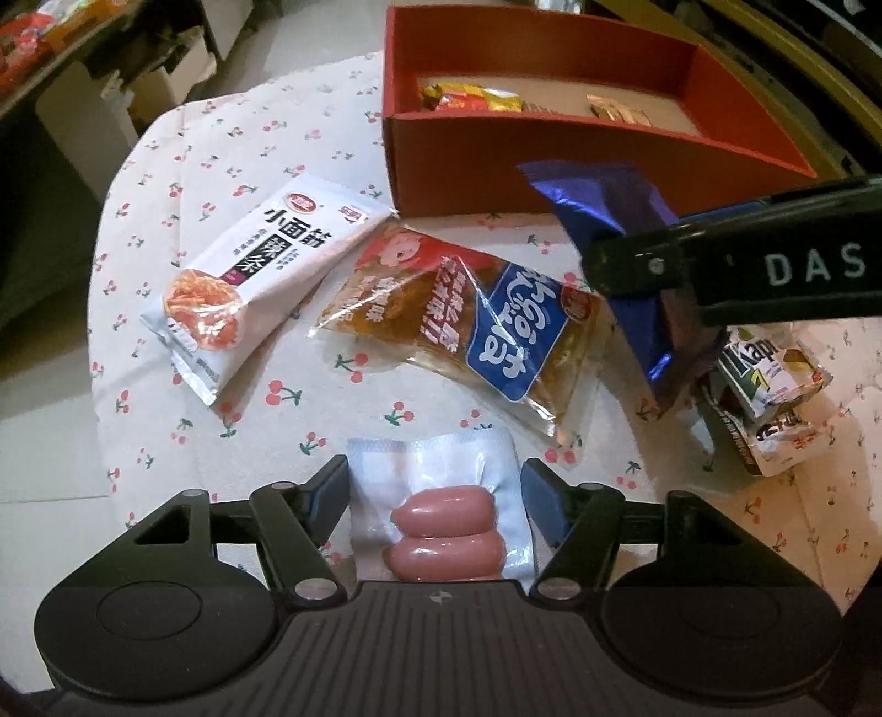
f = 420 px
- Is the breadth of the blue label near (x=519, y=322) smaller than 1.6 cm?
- No
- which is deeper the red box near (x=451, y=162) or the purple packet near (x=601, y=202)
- The red box
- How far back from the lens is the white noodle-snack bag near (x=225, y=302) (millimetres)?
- 171 mm
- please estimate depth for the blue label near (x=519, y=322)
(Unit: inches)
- 6.7 in
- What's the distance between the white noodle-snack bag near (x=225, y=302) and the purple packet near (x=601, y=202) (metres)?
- 0.163 m
